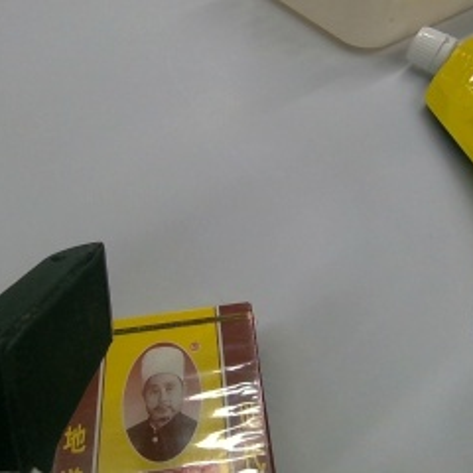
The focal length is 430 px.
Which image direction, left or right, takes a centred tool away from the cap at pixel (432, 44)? Left.
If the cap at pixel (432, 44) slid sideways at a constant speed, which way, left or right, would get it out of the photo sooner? Right.
